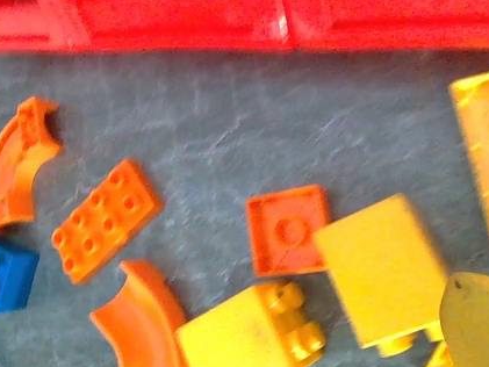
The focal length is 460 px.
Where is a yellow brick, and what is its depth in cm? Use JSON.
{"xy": [250, 343], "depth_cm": 15.8}
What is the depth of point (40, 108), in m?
0.268
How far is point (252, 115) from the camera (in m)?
0.212
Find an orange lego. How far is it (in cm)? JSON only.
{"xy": [123, 202], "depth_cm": 22.3}
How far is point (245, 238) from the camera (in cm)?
20.1
